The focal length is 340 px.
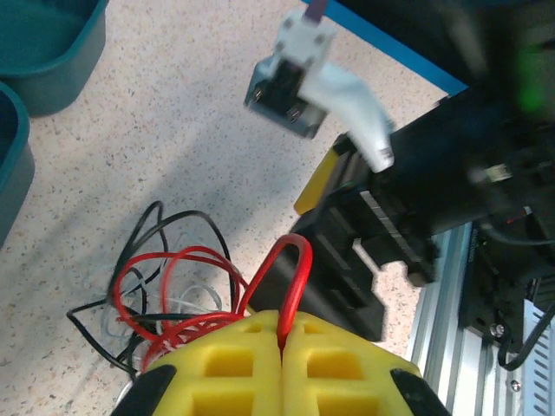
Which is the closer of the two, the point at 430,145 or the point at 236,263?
the point at 430,145

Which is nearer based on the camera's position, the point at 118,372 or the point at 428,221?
the point at 428,221

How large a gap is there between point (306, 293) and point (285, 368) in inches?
2.90

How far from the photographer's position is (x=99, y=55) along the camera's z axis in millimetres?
334

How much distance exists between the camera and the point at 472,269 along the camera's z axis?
1.197 ft

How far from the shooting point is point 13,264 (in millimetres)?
244

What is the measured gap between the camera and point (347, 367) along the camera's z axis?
0.071 meters

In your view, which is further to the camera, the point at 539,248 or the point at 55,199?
the point at 539,248

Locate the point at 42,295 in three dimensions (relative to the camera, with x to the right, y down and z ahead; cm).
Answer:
(-17.0, 6.3, 24.1)

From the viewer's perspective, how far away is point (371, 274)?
15.0 cm

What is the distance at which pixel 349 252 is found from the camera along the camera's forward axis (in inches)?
5.49

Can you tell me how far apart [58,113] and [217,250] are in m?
0.193

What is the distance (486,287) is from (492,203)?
0.886 feet

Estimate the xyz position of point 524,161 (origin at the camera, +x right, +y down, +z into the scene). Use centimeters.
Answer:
(9.5, -1.8, 12.8)

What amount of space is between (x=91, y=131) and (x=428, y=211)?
29.5 centimetres

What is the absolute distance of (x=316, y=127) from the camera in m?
0.159

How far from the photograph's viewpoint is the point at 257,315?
0.280ft

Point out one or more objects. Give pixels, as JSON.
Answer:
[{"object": "red cable", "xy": [299, 240]}]
